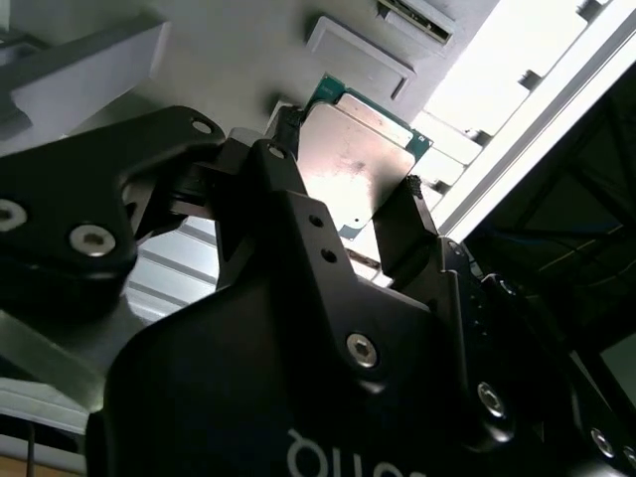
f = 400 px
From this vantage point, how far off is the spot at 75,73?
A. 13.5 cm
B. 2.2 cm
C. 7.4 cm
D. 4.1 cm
A.
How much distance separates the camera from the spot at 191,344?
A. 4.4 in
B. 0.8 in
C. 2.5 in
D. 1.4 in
C.
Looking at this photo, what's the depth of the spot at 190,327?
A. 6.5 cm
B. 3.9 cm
A.
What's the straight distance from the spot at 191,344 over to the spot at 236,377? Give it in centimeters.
0.9 cm.
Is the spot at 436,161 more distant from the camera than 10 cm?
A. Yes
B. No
A.
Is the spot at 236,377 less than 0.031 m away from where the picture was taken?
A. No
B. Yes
A.
